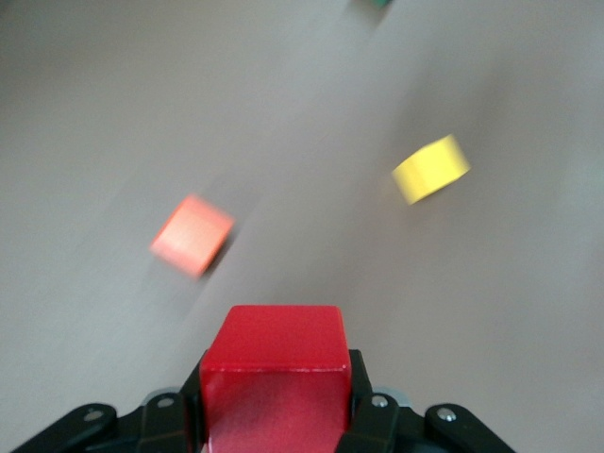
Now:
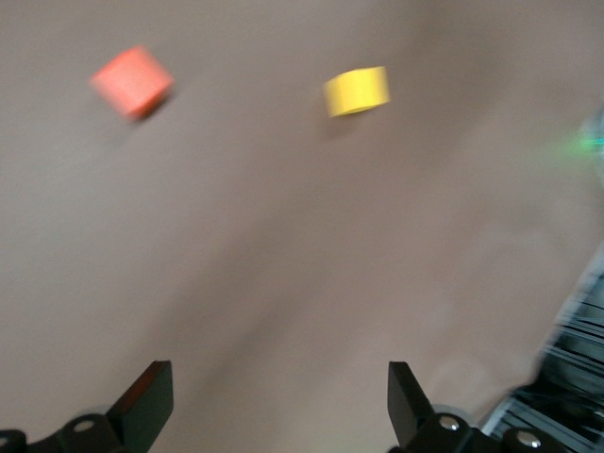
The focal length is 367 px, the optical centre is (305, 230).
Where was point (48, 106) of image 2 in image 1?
[107, 290]
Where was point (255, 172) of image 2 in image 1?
[347, 293]
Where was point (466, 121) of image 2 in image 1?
[554, 161]
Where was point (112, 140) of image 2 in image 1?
[181, 307]
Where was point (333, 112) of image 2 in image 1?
[413, 198]
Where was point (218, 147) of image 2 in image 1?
[299, 278]
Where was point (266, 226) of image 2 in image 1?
[380, 356]
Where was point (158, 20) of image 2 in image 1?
[204, 163]
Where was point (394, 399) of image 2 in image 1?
on the gripper
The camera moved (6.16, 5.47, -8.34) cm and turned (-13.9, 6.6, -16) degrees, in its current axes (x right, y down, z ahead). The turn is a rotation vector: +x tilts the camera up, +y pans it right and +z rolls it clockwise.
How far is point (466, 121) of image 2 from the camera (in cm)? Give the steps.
In image 1: (554, 161)
Lens distortion: small
With the camera's turn undone = (554, 161) rotated by (13.9, -6.6, 16) degrees = (529, 139)
Disparity in x = 529 - 466 = 63 px
Pixels from centre = 529 - 305 = 224 px
Depth = (focal length * move right - pixels from centre * move ahead) / disparity = (367 * 6.16 - 224 * (-8.34)) / 63 = (2260.72 - (-1868.16)) / 63 = 4128.88 / 63 = 65.5 cm
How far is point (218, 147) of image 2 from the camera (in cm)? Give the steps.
In image 1: (299, 278)
Lens distortion: small
With the camera's turn undone = (299, 278) rotated by (13.9, -6.6, 16) degrees = (256, 180)
Disparity in x = 256 - 218 = 38 px
Pixels from centre = 256 - 305 = -49 px
Depth = (focal length * move right - pixels from centre * move ahead) / disparity = (367 * 6.16 - (-49) * (-8.34)) / 38 = (2260.72 - 408.66) / 38 = 1852.06 / 38 = 48.7 cm
